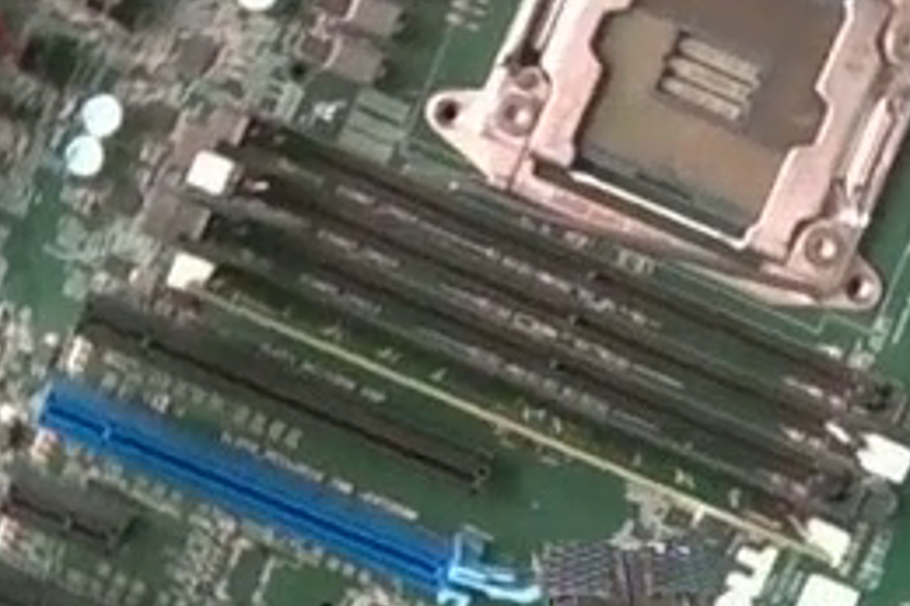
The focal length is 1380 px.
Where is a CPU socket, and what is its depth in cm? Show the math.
Location: (708, 85)
Edges: (522, 2), (893, 158)
Span in the image = sqrt((893 - 522)**2 + (158 - 2)**2) = 402 px
Real span ~ 8.4 cm
Depth = focal length * real span / span in the image = 1380 * 8.4 / 402 = 28.8 cm
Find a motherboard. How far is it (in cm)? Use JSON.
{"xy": [561, 85], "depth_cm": 28.6}
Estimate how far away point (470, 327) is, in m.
0.289
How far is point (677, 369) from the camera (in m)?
0.290
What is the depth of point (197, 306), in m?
0.291
